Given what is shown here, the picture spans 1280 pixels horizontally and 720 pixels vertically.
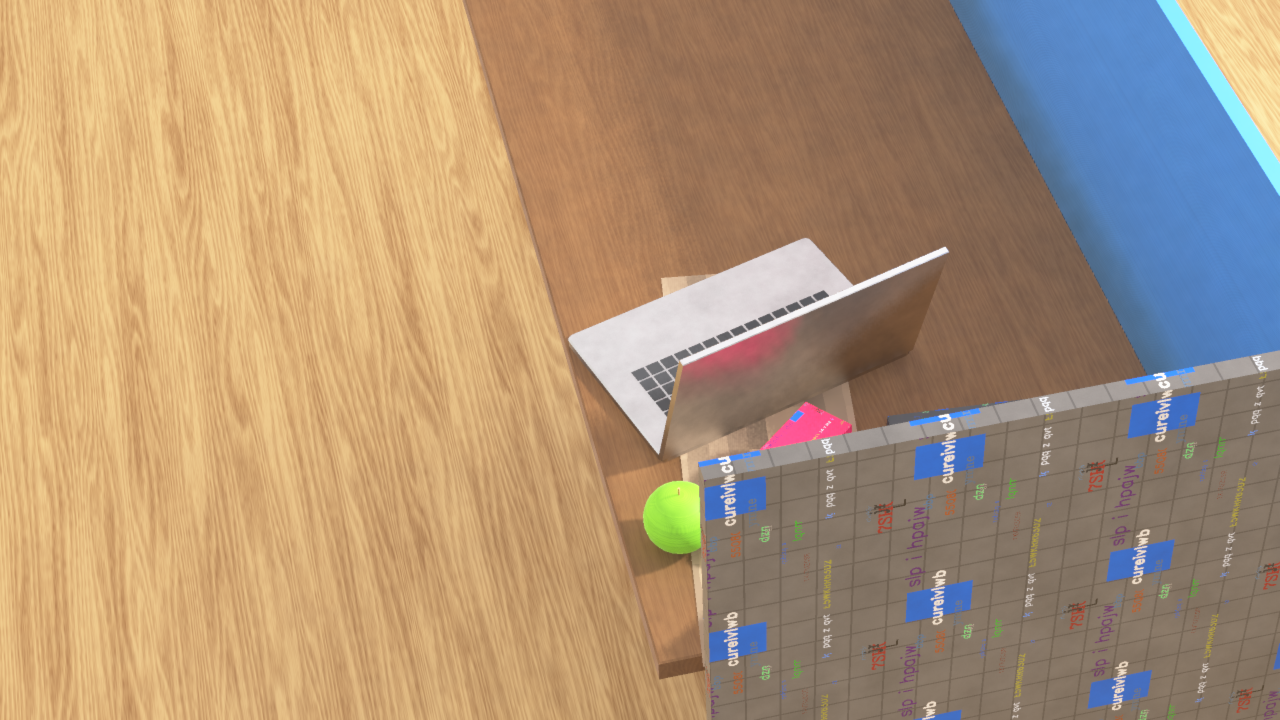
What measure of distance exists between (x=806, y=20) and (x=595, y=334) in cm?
66.9

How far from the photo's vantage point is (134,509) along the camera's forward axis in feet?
12.585

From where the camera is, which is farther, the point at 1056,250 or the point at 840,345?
the point at 1056,250

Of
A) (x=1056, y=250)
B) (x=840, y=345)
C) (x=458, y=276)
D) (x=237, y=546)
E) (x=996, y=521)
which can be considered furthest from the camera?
(x=458, y=276)

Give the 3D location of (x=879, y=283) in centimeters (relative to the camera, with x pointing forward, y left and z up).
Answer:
(264.5, -25.8, 8.3)

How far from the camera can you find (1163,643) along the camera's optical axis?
2209mm

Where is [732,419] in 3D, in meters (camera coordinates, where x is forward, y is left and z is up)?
(2.744, -0.104, -0.067)

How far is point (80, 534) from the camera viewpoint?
3.803 m

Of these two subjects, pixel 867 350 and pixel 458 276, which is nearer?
pixel 867 350

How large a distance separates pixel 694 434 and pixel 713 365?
147 millimetres

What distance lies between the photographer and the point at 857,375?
2.825m

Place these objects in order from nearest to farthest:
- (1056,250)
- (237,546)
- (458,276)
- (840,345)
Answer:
(840,345)
(1056,250)
(237,546)
(458,276)

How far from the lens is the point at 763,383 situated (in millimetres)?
2706

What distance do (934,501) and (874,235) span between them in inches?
40.86

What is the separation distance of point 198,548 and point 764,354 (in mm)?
1423

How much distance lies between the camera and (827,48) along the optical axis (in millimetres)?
3267

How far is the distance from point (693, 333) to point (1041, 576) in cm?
85.2

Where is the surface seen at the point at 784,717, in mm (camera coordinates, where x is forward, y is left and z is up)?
(2159, -127, -315)

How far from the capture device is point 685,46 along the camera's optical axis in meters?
3.282

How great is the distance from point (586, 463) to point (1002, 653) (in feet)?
5.750

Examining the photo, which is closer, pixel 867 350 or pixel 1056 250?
pixel 867 350

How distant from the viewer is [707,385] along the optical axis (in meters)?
2.634

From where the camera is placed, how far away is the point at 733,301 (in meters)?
2.910
